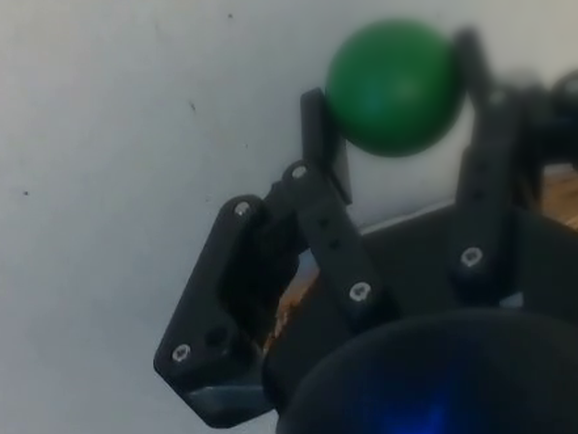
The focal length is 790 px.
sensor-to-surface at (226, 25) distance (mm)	362
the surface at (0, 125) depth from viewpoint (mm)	409
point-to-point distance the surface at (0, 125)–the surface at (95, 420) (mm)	245
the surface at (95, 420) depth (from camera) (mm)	565
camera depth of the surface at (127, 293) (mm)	480
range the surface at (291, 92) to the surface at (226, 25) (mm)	45
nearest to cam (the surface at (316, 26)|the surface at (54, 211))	surface at (316, 26)
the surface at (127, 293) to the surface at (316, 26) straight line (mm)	210
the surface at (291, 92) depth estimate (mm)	382
